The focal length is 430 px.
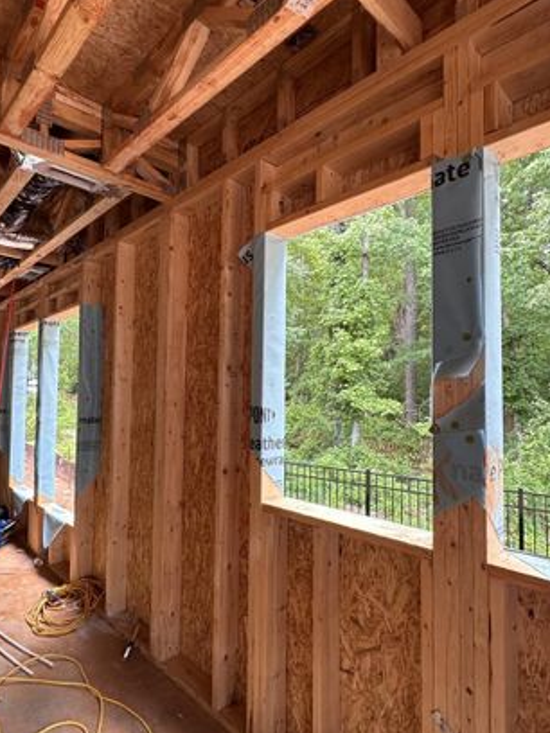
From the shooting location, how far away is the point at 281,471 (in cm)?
214

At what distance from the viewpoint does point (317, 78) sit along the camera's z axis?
6.96ft

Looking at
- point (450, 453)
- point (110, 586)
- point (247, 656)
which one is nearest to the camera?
point (450, 453)

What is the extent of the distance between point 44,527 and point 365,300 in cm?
959

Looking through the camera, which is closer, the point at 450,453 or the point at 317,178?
the point at 450,453

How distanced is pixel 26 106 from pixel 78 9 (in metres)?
0.65

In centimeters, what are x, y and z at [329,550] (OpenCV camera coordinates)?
(23, 79, 186)

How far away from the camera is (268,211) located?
7.10 feet

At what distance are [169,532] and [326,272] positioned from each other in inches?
423

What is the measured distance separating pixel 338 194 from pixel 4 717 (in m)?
3.04

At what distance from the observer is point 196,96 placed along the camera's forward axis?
70.7 inches

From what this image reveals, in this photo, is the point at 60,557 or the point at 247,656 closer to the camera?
the point at 247,656

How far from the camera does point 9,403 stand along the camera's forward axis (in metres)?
5.62

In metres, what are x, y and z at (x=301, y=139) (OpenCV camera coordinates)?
(0.11, -1.04, 2.05)

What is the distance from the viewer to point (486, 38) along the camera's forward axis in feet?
5.01

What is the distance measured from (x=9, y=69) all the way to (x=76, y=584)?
11.3 ft

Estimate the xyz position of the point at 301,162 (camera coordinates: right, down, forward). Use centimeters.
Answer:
(11, -93, 206)

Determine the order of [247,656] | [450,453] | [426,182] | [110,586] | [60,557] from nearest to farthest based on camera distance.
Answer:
[450,453] < [426,182] < [247,656] < [110,586] < [60,557]

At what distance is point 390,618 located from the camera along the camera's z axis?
167cm

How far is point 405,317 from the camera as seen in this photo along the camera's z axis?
11.7 meters

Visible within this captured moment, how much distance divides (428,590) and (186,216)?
2.39 m

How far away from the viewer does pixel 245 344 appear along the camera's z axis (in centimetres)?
234

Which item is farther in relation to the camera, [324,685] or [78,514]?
[78,514]
